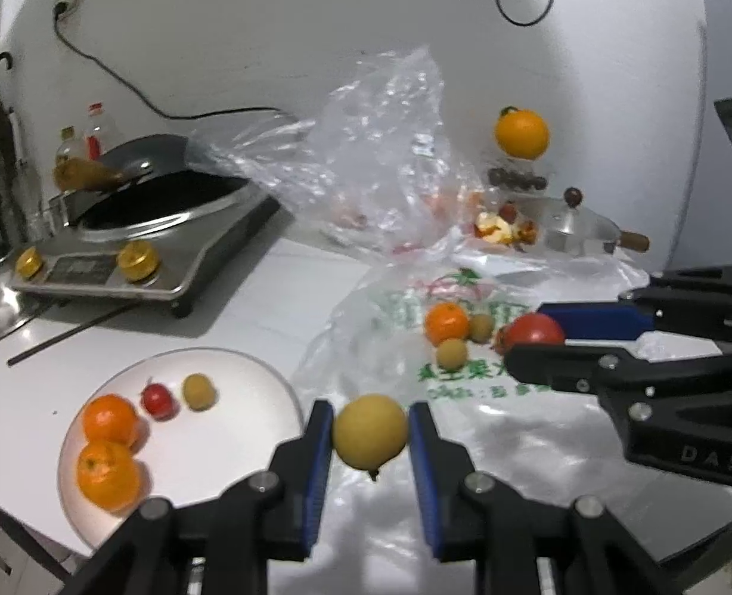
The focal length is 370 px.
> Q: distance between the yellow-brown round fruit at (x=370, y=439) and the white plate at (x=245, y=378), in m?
0.17 m.
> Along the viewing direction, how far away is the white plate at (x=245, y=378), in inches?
10 in.
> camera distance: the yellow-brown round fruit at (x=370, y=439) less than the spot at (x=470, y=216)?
Yes.
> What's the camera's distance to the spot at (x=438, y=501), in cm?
7 cm.
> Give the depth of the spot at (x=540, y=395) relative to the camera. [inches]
10 in.
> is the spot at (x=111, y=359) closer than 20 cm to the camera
No.
